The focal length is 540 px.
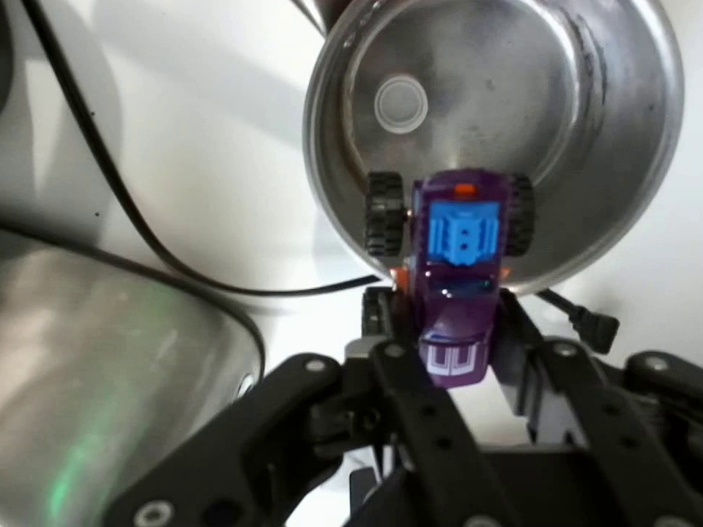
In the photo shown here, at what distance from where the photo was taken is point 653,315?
351 millimetres

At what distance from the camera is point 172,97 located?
29.4 centimetres

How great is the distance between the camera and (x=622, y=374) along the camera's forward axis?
12.4cm

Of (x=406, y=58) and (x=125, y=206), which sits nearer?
(x=406, y=58)

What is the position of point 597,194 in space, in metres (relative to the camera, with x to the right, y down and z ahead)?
(0.120, -0.034, 0.263)

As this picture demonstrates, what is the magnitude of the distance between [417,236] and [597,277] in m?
0.23

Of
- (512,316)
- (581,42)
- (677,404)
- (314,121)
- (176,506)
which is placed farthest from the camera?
(581,42)

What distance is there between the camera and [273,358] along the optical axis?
1.233 ft

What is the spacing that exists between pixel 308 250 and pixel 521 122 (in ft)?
0.47

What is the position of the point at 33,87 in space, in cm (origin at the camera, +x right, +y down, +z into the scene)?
(-17.4, -9.6, 29.4)

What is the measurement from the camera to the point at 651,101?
0.719 ft

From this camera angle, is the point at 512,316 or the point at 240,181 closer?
the point at 512,316

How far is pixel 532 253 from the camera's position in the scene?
0.898 ft

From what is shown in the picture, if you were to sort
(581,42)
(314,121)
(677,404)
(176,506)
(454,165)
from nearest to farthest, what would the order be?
(176,506)
(677,404)
(314,121)
(581,42)
(454,165)

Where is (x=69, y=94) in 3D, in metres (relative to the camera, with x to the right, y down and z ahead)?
(-0.154, -0.092, 0.293)

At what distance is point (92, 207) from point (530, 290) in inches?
10.11

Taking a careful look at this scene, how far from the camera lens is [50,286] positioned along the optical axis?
0.28m

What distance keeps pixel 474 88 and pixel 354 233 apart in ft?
0.36

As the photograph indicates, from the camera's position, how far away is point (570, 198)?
280 millimetres

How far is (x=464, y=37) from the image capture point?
0.28 meters

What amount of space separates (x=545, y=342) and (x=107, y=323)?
22.5 centimetres

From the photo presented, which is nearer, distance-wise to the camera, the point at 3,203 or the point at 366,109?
the point at 366,109
